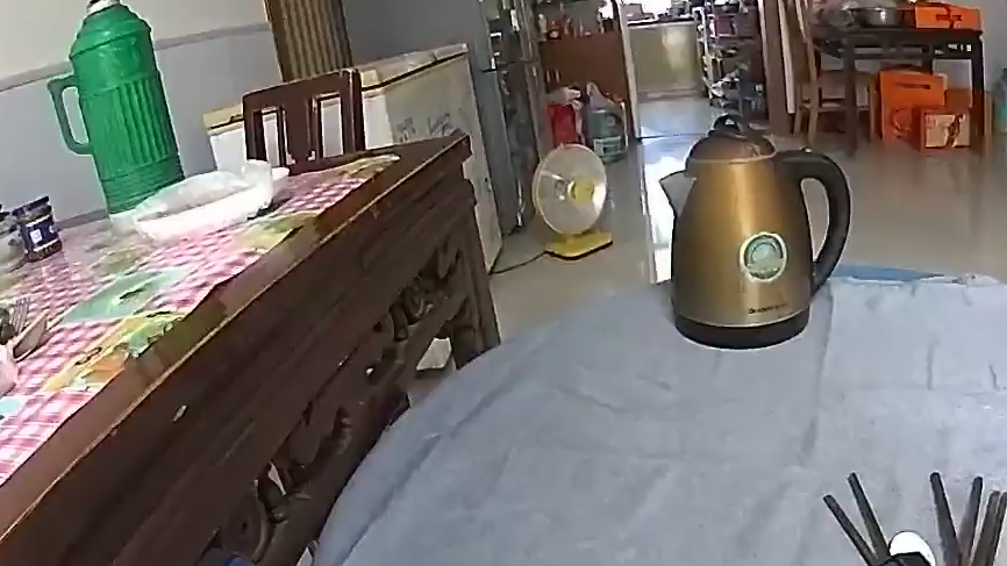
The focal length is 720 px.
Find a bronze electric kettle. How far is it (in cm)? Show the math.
Position in the image: (745, 271)
Edge pixels: (698, 341), (778, 151)
Size in the image = √((778 − 698)² + (341 − 151)²) = 206 px
True size ≈ 19.5 cm
Distance = focal length × true size ÷ size in the image = 720 × 19.5 ÷ 206 = 68.2 cm
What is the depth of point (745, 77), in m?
4.509
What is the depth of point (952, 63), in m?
3.565
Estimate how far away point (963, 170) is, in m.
3.275
